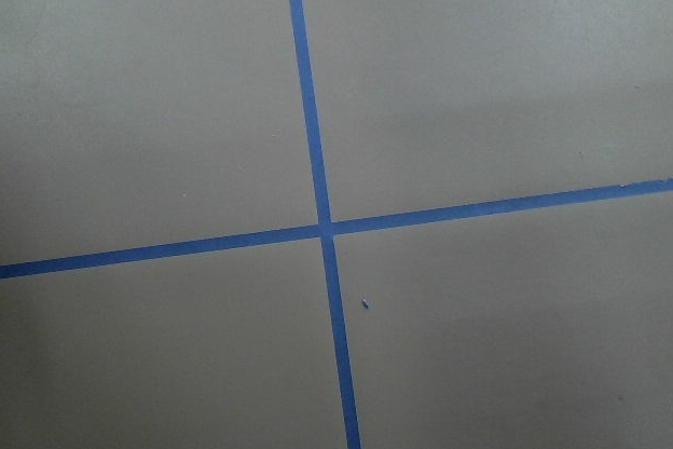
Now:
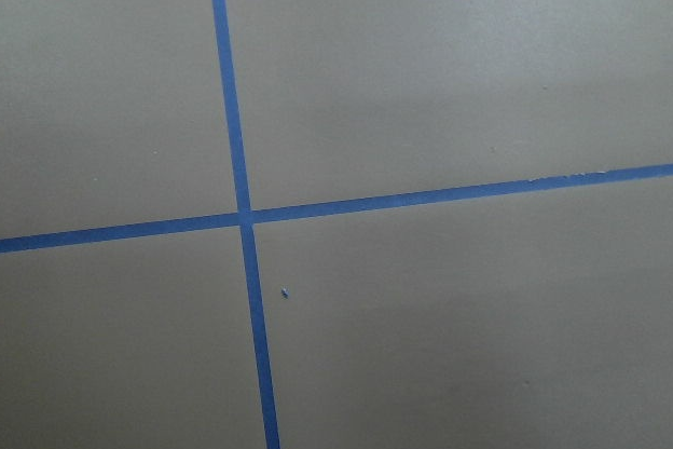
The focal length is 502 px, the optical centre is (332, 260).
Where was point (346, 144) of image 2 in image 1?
[426, 153]
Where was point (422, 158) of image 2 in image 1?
[505, 165]
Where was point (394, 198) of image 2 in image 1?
[476, 206]
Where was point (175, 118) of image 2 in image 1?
[257, 133]
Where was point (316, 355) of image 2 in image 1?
[397, 366]
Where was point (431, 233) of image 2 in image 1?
[516, 242]
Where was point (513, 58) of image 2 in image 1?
[602, 57]
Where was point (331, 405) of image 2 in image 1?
[413, 417]
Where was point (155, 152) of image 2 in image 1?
[240, 167]
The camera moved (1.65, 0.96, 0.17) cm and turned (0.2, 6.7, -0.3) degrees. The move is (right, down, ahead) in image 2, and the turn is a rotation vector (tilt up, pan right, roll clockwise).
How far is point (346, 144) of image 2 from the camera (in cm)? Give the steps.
In image 1: (426, 153)
Lens distortion: small
With the camera's turn undone = (426, 153) rotated by (-0.2, -6.7, 0.3) degrees = (367, 157)
Disparity in x = 367 − 346 = 21 px
Pixels from centre = 367 − 332 = 35 px
Depth = (focal length × move right − pixels from centre × move ahead) / disparity = (502 × 1.65 − 35 × 0.17) / 21 = (828.3 − 5.95) / 21 = 822.35 / 21 = 39.2 cm
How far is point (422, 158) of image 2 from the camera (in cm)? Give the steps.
In image 1: (505, 165)
Lens distortion: small
With the camera's turn undone = (505, 165) rotated by (-0.2, -6.7, 0.3) degrees = (442, 171)
Disparity in x = 442 − 422 = 20 px
Pixels from centre = 442 − 332 = 110 px
Depth = (focal length × move right − pixels from centre × move ahead) / disparity = (502 × 1.65 − 110 × 0.17) / 20 = (828.3 − 18.7) / 20 = 809.6 / 20 = 40.5 cm
